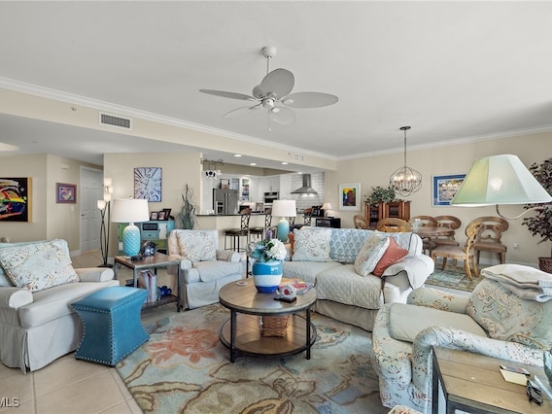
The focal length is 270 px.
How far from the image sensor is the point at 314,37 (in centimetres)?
234

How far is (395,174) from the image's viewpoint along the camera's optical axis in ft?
23.2

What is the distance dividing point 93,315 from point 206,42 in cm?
248

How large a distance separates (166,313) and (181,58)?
2.78 meters

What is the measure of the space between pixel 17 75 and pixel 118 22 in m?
1.75

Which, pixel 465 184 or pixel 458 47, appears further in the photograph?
pixel 458 47

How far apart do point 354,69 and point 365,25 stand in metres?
0.70

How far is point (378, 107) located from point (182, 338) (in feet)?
12.8

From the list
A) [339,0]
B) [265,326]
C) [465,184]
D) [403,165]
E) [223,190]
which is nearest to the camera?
[465,184]

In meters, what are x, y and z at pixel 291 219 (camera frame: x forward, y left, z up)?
(8.23, -0.43, -0.36)

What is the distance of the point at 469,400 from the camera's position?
1041mm

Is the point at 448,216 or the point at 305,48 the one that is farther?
the point at 448,216

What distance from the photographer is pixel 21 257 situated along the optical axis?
7.77 ft

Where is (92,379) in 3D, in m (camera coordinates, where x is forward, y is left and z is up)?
(1.98, 1.37, -1.28)

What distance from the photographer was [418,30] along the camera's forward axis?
231 cm

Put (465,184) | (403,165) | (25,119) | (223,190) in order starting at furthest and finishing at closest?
(223,190), (403,165), (25,119), (465,184)

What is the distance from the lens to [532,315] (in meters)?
1.47

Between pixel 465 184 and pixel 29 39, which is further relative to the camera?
pixel 29 39

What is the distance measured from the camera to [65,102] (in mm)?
3396

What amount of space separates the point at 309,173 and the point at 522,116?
214 inches

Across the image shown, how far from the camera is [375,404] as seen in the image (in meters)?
1.79

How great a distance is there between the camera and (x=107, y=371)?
2.08 m

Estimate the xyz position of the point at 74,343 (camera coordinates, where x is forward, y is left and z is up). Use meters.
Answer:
(2.34, 1.78, -1.20)
